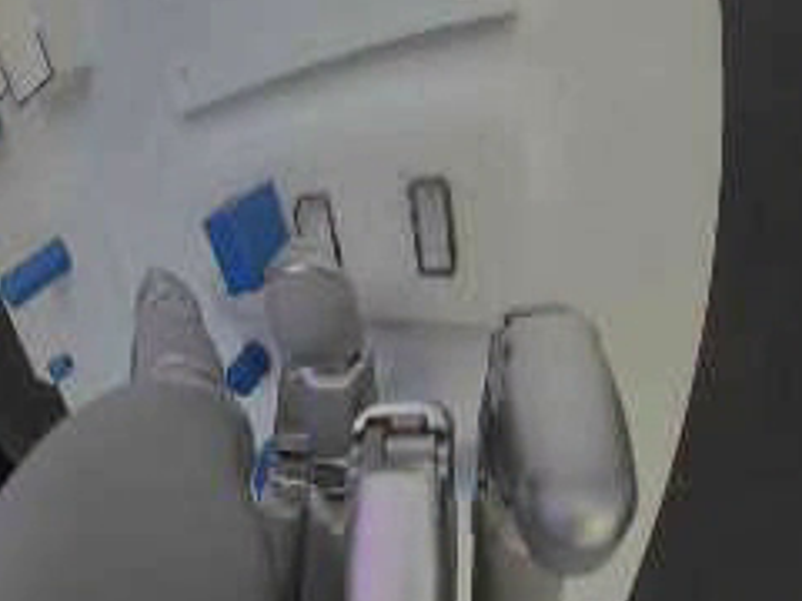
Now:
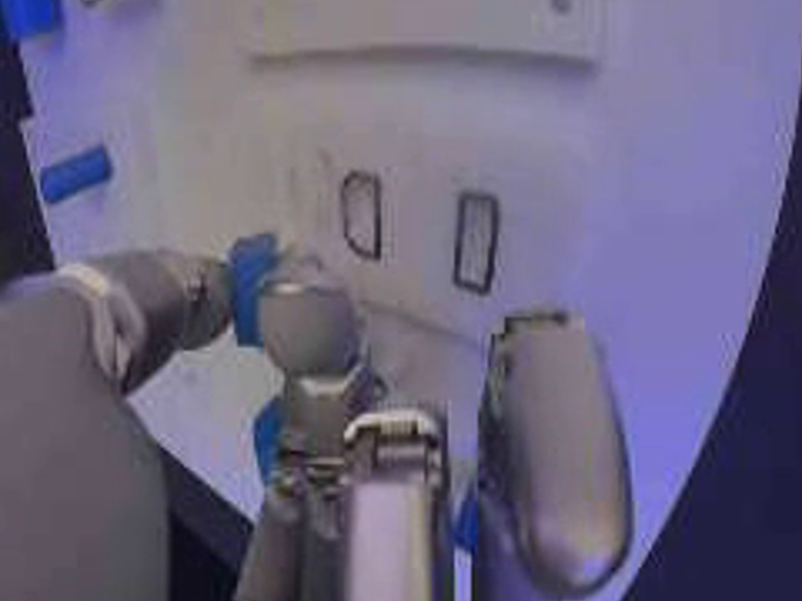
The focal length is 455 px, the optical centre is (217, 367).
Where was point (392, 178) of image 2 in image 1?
[340, 190]
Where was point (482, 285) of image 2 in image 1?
[447, 268]
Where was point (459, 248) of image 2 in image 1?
[417, 238]
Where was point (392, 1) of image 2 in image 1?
[306, 19]
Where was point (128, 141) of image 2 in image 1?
[80, 228]
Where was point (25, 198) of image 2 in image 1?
out of view
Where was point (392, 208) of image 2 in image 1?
[345, 220]
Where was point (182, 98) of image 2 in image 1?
[124, 173]
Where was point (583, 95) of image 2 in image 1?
[505, 49]
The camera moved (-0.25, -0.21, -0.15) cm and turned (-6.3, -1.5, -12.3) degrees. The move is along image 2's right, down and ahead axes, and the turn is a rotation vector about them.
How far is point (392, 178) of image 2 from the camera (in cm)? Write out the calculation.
In image 1: (340, 190)
Lens distortion: too large to triangulate
Depth ≈ 12.4 cm
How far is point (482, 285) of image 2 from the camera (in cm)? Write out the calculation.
In image 1: (447, 268)
Lens distortion: too large to triangulate
Depth ≈ 11.5 cm
